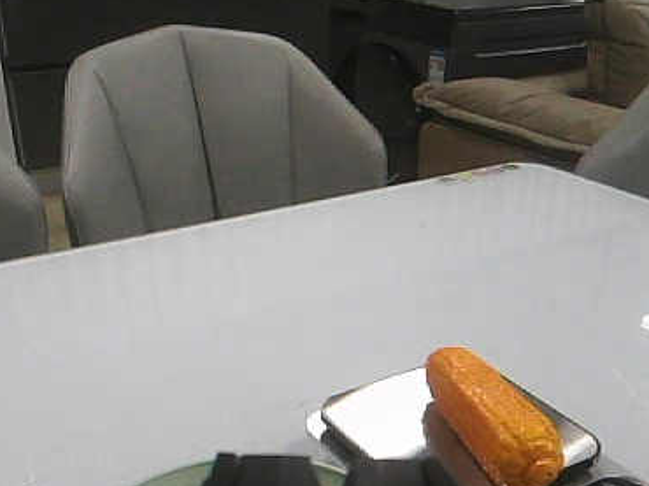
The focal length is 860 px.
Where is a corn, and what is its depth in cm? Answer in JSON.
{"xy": [513, 441], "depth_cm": 47.6}
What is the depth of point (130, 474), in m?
0.567
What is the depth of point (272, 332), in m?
0.749
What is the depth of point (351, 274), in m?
0.860
